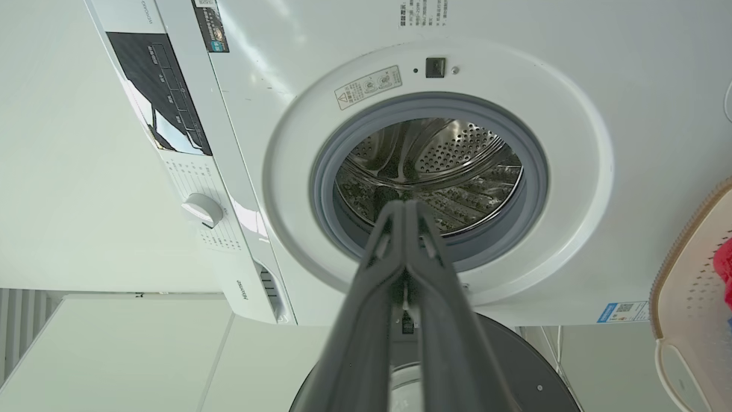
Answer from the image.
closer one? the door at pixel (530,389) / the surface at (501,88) The surface at (501,88)
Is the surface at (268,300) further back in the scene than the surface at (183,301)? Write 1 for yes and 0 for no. 0
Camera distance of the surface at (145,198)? 1426 millimetres
